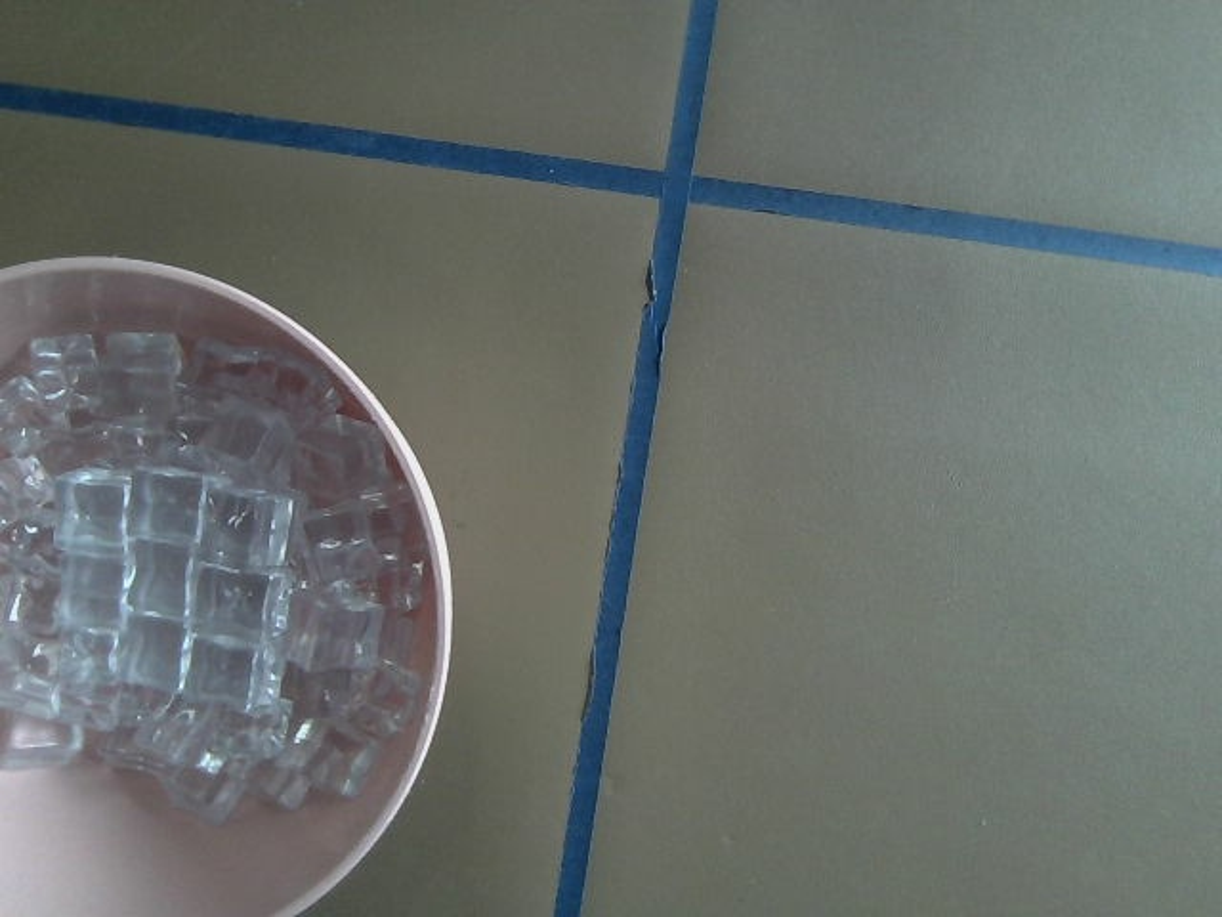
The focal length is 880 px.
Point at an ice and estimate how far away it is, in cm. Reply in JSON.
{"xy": [90, 495], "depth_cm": 28.9}
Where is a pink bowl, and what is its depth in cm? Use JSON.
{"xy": [96, 841], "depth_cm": 29.6}
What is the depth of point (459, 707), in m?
0.34
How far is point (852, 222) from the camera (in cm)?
33.3
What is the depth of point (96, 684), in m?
0.29
